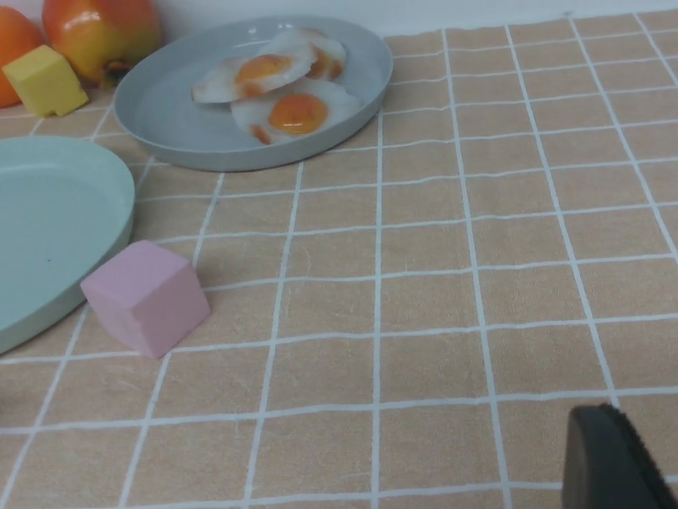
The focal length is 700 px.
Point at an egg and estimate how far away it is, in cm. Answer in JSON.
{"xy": [288, 114], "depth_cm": 44.6}
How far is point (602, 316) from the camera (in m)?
0.313
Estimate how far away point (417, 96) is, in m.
0.469
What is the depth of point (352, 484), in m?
0.263
